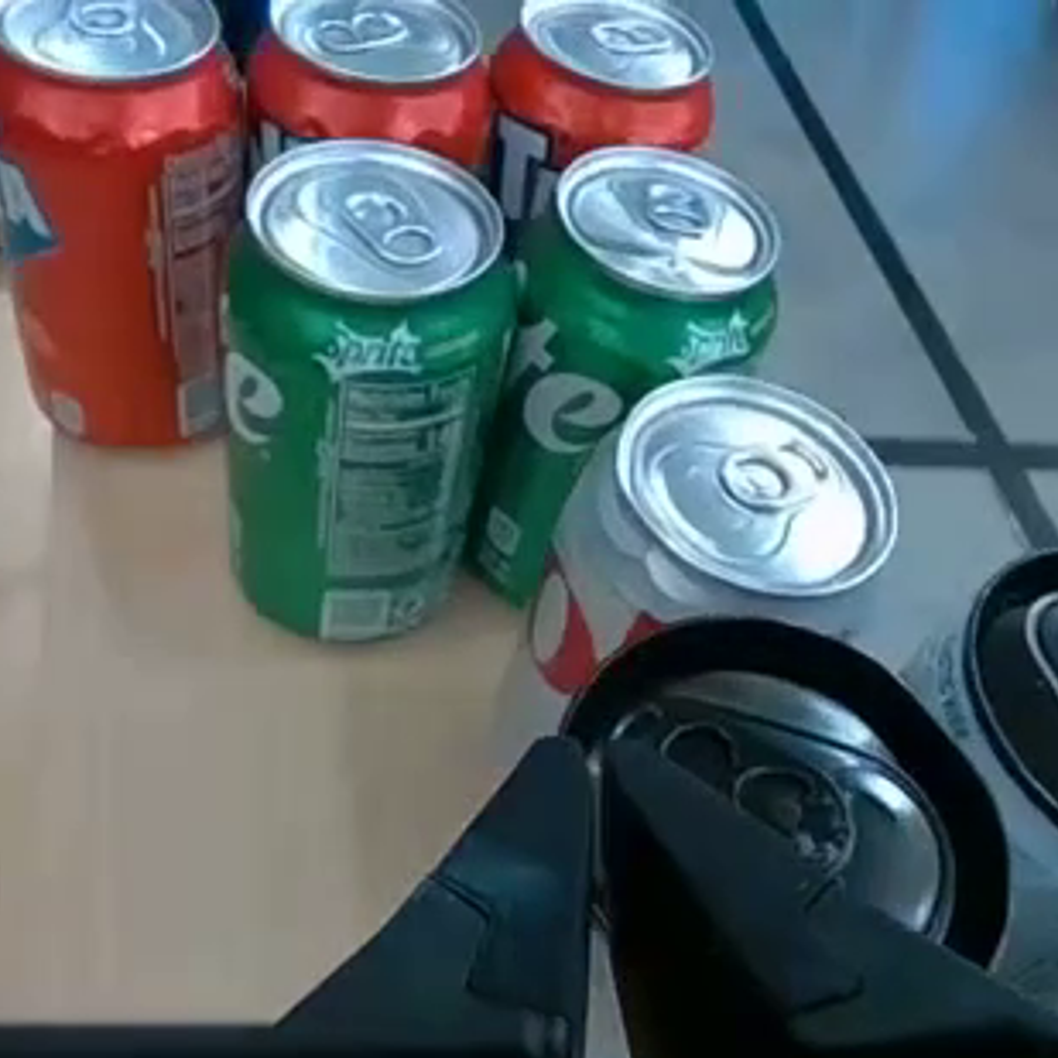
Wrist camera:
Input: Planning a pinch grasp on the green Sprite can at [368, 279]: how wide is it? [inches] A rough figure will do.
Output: Around 2 inches, I'd say.
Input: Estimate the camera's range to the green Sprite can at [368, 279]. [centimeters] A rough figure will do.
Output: Close to 22 centimeters.
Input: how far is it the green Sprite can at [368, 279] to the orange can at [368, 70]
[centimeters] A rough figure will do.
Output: Straight line: 8 centimeters.
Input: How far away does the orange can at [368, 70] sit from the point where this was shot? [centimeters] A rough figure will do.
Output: 27 centimeters from the camera.
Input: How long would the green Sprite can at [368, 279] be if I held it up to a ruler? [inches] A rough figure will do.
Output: 5 inches.
